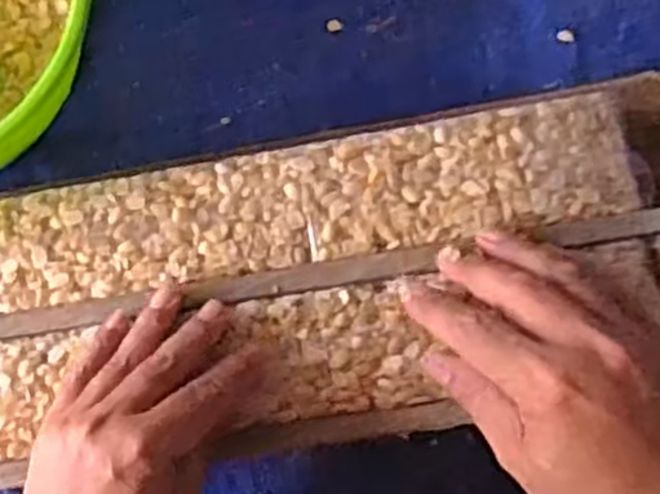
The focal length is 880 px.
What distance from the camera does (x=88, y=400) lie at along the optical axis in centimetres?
38.4

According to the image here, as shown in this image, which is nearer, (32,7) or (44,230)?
(44,230)

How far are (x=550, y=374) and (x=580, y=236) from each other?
0.108 m

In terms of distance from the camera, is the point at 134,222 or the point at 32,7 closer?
the point at 134,222

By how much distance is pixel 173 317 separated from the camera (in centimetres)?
42.4

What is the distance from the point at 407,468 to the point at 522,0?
268mm

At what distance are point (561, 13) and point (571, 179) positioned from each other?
0.393ft

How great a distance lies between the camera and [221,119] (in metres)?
0.514

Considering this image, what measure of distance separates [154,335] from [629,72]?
302 mm

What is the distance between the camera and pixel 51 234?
43.6 cm

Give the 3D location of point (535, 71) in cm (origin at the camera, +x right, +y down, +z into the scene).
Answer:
(10.7, -9.5, 54.2)

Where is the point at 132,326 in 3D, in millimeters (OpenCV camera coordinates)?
(-96, 39, 417)

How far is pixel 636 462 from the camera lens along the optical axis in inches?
14.74

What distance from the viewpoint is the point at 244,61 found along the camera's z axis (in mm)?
522

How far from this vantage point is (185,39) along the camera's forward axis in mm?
519

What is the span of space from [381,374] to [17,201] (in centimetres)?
20.6

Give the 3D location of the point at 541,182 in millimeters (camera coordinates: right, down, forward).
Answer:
(96, -29, 468)

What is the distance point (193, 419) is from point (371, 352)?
0.104 meters

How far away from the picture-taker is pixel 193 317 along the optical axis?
0.424 metres

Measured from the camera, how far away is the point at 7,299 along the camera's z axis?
0.427 meters

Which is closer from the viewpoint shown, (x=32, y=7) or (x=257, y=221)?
(x=257, y=221)
